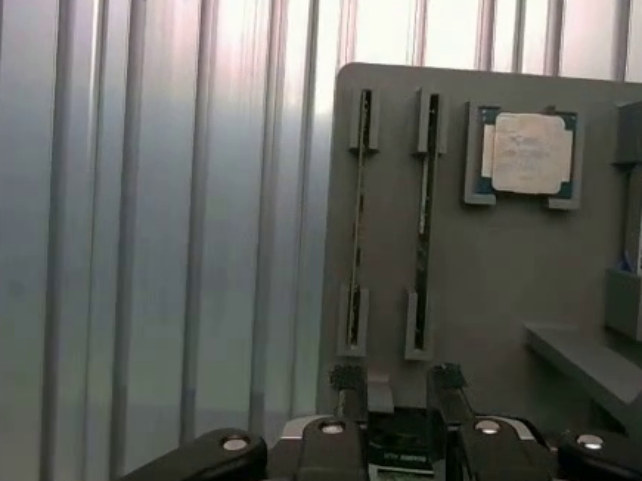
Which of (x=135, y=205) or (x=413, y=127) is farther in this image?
(x=135, y=205)

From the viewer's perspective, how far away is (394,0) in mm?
323

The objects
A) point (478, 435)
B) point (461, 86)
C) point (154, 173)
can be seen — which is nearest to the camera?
point (478, 435)

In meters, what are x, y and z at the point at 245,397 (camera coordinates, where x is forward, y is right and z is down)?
(0.347, -0.043, 0.091)

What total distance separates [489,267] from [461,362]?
5.6cm

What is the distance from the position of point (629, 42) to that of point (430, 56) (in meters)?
0.12

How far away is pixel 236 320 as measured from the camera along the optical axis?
0.34 metres

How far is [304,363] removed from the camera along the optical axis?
1.128 feet

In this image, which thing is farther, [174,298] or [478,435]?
[174,298]

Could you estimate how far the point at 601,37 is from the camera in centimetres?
31.8

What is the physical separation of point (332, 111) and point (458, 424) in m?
0.24

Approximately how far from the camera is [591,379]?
24.4 centimetres

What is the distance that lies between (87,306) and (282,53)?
0.18 m

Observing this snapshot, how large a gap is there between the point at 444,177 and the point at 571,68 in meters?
0.10

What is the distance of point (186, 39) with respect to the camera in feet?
1.09

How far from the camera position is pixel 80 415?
1.158 ft

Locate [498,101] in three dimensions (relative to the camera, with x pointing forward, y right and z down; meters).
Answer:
(0.315, 0.099, -0.078)

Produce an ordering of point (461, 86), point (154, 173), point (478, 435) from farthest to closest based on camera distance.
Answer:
point (154, 173) → point (461, 86) → point (478, 435)

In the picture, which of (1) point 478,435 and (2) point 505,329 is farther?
(2) point 505,329

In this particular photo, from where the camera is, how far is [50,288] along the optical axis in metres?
0.35

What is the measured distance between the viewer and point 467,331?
1.075ft

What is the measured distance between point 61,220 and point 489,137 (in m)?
0.25

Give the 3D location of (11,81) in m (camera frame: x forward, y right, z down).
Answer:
(0.338, -0.176, -0.091)
